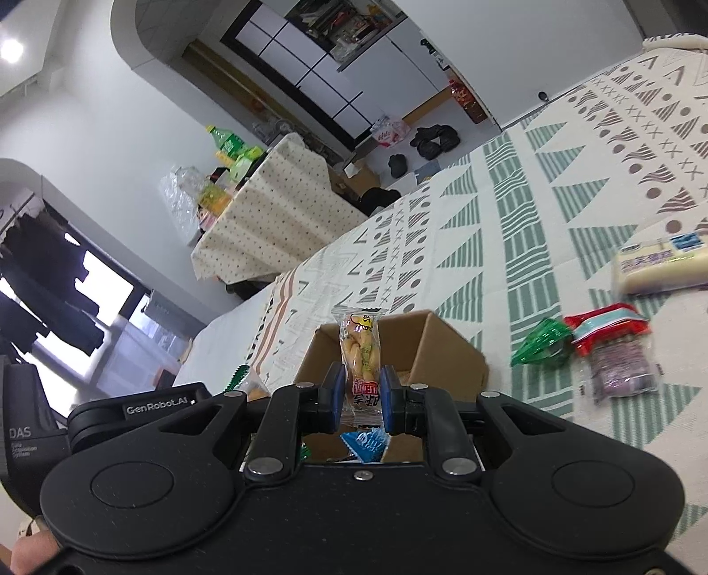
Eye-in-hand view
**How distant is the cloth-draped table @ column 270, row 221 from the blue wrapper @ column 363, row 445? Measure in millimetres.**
789 mm

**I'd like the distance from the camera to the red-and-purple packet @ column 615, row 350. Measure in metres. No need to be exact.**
0.17 m

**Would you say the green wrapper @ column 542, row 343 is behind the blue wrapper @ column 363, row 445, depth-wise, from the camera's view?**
no

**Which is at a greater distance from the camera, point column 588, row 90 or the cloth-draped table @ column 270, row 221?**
the cloth-draped table @ column 270, row 221

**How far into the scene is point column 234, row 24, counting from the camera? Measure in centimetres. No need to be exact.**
221 cm

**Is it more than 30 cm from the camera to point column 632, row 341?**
no

